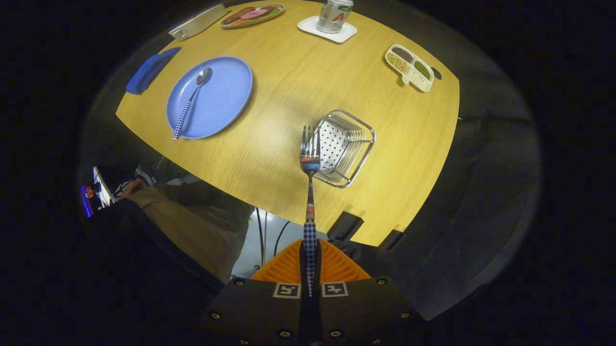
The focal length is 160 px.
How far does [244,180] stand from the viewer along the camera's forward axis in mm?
294

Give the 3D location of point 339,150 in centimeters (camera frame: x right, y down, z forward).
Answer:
(5.3, -6.5, 29.7)

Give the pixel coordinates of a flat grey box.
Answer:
(198, 22)

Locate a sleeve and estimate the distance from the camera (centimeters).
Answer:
(193, 218), 26.5 centimeters

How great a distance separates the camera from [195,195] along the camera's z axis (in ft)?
1.18

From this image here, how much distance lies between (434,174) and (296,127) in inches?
15.53

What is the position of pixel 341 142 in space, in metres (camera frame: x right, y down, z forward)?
(0.057, -0.082, 0.292)

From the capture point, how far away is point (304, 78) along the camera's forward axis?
249mm

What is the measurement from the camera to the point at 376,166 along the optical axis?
0.32 m

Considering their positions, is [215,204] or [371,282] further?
[215,204]

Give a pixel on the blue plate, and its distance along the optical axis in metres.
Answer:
(210,97), 0.229 metres

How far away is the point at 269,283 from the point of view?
0.06m

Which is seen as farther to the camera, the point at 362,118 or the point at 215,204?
the point at 215,204

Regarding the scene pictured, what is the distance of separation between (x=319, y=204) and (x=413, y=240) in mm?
689

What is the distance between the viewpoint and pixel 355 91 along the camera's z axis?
266 mm

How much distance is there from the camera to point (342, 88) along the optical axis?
263 mm

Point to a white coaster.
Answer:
(344, 32)

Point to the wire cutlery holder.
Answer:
(345, 146)

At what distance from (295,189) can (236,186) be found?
121mm

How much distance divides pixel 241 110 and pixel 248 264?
1512 millimetres

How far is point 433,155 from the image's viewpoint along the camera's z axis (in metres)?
0.33

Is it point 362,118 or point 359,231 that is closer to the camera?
point 362,118

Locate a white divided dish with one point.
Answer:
(409, 67)
